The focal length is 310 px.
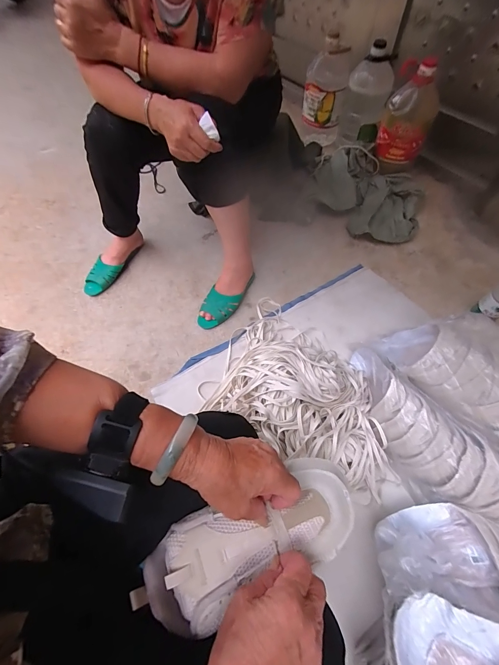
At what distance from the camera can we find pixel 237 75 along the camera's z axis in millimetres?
605

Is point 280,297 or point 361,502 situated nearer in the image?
point 361,502

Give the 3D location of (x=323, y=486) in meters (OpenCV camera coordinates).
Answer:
(0.079, 0.166, 0.329)

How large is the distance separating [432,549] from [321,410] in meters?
0.292

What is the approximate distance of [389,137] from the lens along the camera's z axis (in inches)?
40.78

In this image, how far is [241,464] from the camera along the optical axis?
0.276m

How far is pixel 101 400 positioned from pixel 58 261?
1.032 metres

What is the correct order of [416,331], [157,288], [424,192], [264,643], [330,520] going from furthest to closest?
1. [424,192]
2. [157,288]
3. [416,331]
4. [330,520]
5. [264,643]

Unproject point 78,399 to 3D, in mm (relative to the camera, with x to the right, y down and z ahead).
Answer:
(-142, 55, 255)

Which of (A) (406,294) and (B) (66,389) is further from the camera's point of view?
(A) (406,294)

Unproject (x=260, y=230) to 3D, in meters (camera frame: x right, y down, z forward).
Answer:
(0.035, -0.332, 0.994)

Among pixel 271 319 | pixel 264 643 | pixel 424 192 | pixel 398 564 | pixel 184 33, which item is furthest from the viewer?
pixel 424 192

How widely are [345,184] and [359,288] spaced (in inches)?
15.98

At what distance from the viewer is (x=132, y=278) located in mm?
1009

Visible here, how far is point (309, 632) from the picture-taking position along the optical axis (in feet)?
0.746

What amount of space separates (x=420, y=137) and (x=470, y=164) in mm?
255

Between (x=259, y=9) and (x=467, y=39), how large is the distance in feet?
2.938

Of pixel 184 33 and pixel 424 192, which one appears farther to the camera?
pixel 424 192

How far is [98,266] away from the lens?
38.81 inches

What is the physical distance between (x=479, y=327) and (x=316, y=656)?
660 millimetres

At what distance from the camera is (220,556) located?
29.7cm

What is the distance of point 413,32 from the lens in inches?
42.53

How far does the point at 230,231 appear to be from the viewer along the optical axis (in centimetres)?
77.4
